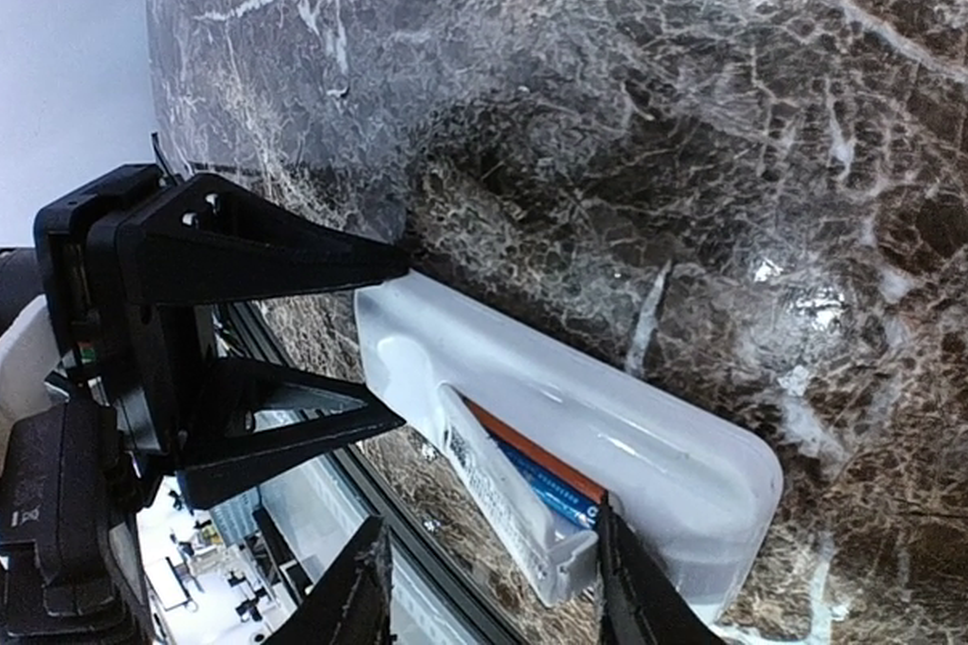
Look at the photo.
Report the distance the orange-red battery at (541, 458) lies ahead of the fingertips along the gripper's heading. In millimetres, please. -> 16 mm
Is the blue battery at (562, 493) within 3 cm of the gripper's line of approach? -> Yep
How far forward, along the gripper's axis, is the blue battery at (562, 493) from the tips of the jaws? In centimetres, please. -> 0.9 cm
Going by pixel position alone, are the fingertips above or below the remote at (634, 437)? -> Below
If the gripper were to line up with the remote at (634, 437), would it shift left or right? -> Right
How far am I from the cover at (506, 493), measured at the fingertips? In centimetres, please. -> 1.1 cm
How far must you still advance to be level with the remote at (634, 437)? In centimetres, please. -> 0.9 cm
